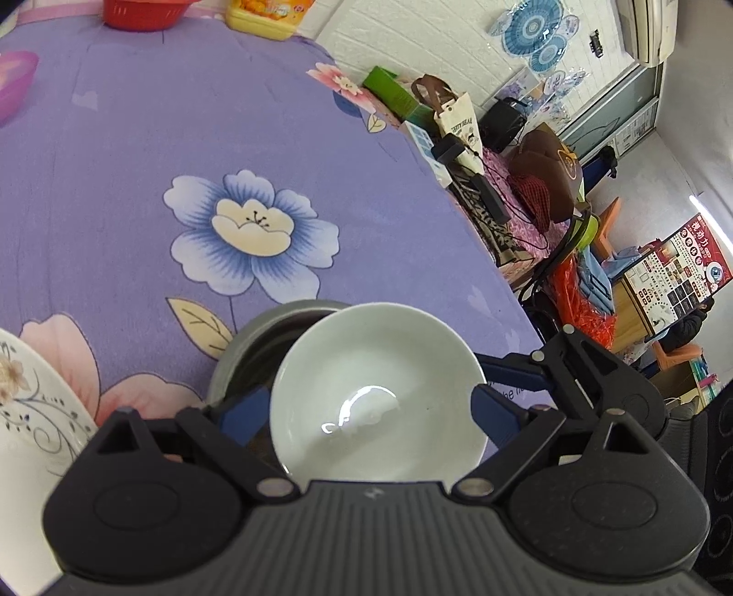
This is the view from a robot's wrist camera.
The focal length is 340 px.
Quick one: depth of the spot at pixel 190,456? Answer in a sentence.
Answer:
The scene depth at the spot at pixel 190,456 is 82 mm.
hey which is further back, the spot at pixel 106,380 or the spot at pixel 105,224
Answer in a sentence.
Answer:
For the spot at pixel 106,380 versus the spot at pixel 105,224, the deeper object is the spot at pixel 105,224.
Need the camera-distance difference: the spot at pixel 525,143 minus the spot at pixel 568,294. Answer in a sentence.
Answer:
Measured from the camera, the spot at pixel 525,143 sits behind the spot at pixel 568,294 by 226 mm.
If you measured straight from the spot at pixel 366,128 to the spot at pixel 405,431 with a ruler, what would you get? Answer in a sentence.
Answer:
Measured in 3D, the distance from the spot at pixel 366,128 to the spot at pixel 405,431 is 416 mm.
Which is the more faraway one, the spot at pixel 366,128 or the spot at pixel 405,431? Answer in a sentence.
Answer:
Between the spot at pixel 366,128 and the spot at pixel 405,431, the one lying at greater depth is the spot at pixel 366,128.
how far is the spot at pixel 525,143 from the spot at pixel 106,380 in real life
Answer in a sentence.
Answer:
A string stretched from the spot at pixel 106,380 to the spot at pixel 525,143 would measure 1565 mm.
